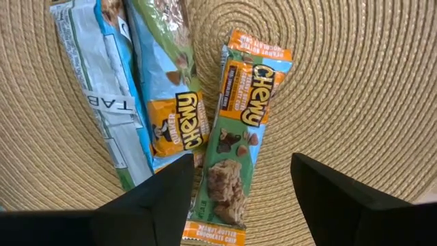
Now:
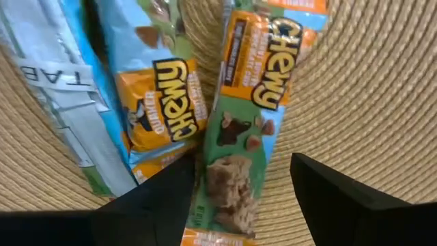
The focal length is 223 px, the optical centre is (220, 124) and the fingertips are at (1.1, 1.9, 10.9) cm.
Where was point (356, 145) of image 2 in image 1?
[322, 154]
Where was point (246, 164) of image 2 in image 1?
[237, 167]
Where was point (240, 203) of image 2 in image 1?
[233, 198]
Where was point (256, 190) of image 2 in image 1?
[245, 188]
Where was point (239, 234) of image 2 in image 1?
[233, 225]
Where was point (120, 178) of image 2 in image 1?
[145, 178]
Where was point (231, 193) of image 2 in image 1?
[227, 189]
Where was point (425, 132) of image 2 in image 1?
[372, 143]
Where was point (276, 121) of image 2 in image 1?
[259, 135]
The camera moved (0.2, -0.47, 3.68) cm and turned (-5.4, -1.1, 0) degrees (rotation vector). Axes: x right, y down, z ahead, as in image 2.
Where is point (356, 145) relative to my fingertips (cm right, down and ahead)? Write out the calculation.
In image 1: (322, 154)
Lens distortion: small
Corrected for the turn = (322, 154) rotated by (5.4, 1.1, 0) degrees = (326, 133)
Shift in x = 326 - 356 = -30 px
Pixels from centre = 326 - 220 = 106 px
Depth = (focal length * move right - pixels from centre * move ahead) / shift = (223 * 0.2 - 106 * 3.68) / (-30) = (44.6 - 390.08) / (-30) = -345.48 / (-30) = 11.5 cm
Right of the camera = (x - centre x) * depth / focal length = (356 - 220) * 11.5 / 223 = 7.0 cm
Down from the camera = (y - centre y) * depth / focal length = (145 - 124) * 11.5 / 223 = 1.1 cm
Offset = (right, down, depth) - fingertips = (7.0, 1.1, 11.5) - (1.1, 1.9, 10.9) = (5.9, -0.8, 0.6) cm
Between the fingers? no
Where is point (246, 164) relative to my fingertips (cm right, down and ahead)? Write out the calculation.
In image 1: (237, 167)
Lens distortion: small
Corrected for the turn = (237, 167) rotated by (5.4, 1.1, 0) degrees = (241, 146)
Shift in y = 146 - 164 = -18 px
Pixels from centre = 146 - 124 = 22 px
Depth = (focal length * move down - pixels from centre * move ahead) / shift = (223 * (-0.47) - 22 * 3.68) / (-18) = (-104.81 - 80.96) / (-18) = -185.77 / (-18) = 10.3 cm
Right of the camera = (x - centre x) * depth / focal length = (246 - 220) * 10.3 / 223 = 1.2 cm
Down from the camera = (y - centre y) * depth / focal length = (164 - 124) * 10.3 / 223 = 1.8 cm
Offset = (right, down, depth) - fingertips = (1.2, 1.8, 10.3) - (1.1, 1.9, 10.9) = (0.1, -0.1, -0.6) cm
Between the fingers? yes
